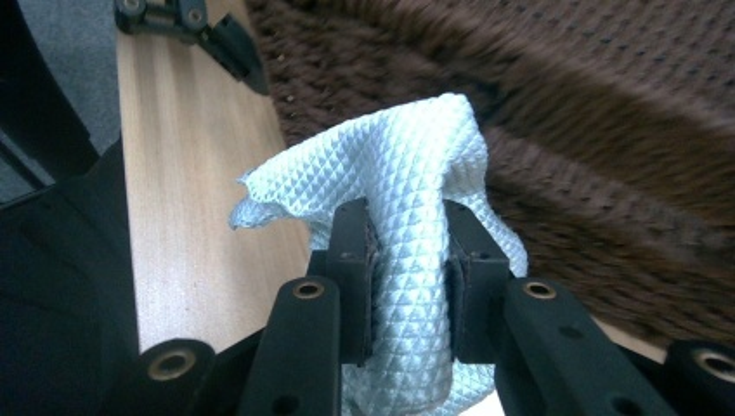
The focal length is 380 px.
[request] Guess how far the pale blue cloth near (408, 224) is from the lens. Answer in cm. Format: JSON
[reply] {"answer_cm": 7.9}
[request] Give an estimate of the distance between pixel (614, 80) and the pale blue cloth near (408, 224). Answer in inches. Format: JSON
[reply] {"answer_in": 2.3}
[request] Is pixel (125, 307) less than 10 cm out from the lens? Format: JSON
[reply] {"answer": false}
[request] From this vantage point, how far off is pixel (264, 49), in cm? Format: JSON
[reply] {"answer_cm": 14.6}
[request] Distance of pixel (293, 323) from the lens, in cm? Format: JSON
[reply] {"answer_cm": 6.1}
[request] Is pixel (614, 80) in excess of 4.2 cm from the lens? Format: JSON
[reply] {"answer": true}
